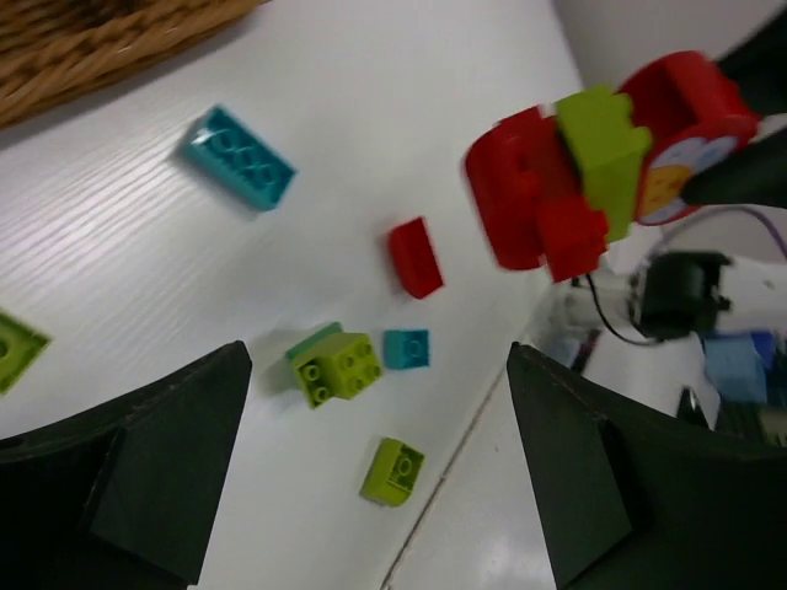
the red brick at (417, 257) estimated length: 6.2 cm.
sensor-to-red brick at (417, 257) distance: 39.5 cm.
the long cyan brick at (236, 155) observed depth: 29.4 cm.
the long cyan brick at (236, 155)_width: 3.7 cm.
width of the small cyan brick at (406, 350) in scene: 3.8 cm.
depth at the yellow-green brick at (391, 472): 37.7 cm.
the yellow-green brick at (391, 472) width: 3.8 cm.
